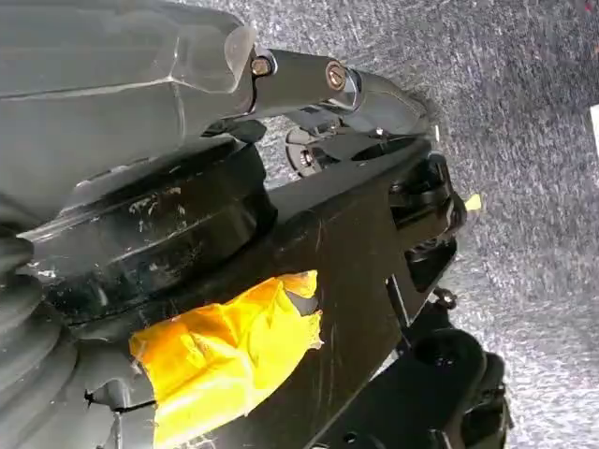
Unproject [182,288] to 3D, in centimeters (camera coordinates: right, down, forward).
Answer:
(-3.8, 2.1, 13.1)

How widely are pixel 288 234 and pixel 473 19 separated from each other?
363 millimetres

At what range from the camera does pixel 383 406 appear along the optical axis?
0.243 m

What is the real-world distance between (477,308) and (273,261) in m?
0.435

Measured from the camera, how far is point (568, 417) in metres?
0.509

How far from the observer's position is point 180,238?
0.130m

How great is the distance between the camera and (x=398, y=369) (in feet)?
0.874

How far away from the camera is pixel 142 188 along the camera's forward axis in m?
0.126

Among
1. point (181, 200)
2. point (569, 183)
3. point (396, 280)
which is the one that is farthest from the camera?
point (569, 183)

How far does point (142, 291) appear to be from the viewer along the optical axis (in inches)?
5.14

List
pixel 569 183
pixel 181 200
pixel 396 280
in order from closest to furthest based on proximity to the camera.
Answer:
pixel 181 200 → pixel 396 280 → pixel 569 183

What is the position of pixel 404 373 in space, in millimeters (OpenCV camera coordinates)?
(70, 99, 261)

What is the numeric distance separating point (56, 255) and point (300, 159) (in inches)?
14.68

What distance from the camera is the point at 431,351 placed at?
10.67 inches

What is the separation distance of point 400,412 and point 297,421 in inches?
4.29

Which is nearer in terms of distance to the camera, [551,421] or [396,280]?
[396,280]

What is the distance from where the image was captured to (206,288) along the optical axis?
132mm

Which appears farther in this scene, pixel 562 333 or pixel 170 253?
pixel 562 333

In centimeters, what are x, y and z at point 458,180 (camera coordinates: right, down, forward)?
(18.1, -5.1, 45.2)

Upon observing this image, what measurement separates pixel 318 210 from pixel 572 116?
14.51 inches

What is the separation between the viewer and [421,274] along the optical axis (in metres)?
0.214

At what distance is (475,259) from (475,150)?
0.133 metres

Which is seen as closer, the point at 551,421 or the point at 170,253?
the point at 170,253
